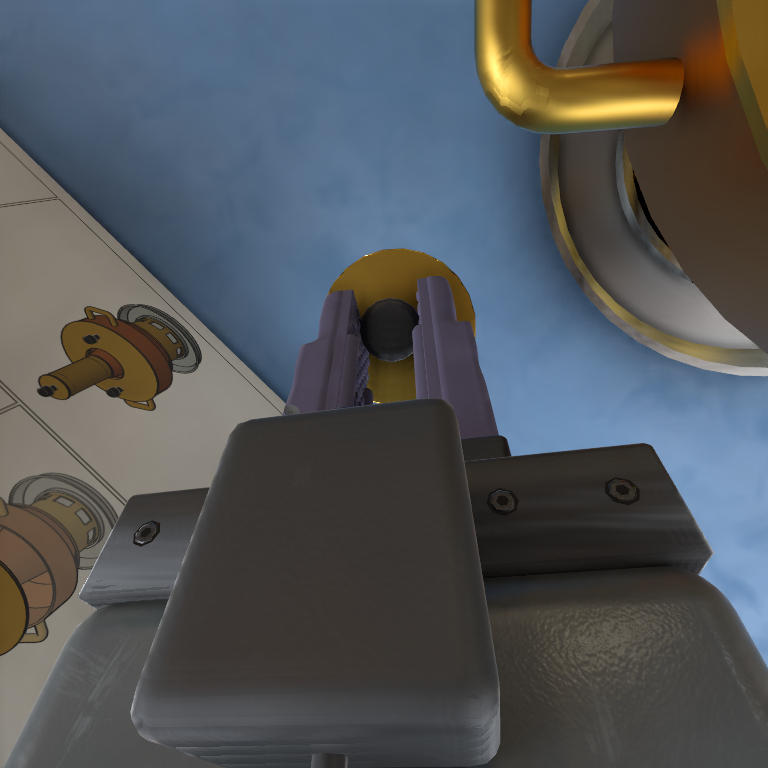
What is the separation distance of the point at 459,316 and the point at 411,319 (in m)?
0.030

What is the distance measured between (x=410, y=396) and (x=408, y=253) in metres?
0.055

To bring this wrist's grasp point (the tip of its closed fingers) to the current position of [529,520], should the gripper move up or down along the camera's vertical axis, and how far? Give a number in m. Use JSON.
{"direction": "down", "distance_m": 0.045}

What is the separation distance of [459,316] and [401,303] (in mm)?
31

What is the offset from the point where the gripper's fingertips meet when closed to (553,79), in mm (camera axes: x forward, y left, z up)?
(-69, -32, 38)

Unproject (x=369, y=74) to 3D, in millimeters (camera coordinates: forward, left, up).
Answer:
(224, 8, 161)

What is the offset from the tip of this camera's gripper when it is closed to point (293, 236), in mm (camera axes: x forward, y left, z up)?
(83, 53, 58)

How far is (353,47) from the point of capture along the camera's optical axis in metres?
0.223

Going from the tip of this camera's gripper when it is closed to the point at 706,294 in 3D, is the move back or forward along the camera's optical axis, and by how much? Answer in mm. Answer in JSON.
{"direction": "back", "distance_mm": 40}

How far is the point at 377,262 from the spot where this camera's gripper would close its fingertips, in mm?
25

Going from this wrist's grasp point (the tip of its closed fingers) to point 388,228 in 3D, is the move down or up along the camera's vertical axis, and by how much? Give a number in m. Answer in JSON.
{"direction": "up", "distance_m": 0.060}

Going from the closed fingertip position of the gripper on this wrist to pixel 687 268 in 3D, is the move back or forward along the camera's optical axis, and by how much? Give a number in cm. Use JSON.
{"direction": "back", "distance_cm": 4.2}

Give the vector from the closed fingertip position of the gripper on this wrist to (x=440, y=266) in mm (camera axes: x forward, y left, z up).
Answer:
(8, -19, 20)

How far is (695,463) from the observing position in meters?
0.232

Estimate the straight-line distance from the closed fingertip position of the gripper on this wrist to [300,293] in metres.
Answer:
0.104

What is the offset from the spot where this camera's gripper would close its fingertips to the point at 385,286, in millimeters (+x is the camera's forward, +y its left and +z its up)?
(11, 2, 14)

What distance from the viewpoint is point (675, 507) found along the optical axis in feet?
0.203

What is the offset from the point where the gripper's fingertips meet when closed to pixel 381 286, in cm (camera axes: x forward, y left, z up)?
(1.1, 0.4, 1.4)

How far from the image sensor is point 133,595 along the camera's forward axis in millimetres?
67

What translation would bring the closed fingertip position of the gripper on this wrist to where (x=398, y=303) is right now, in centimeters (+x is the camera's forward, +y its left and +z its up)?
(-1.2, -0.2, 0.3)
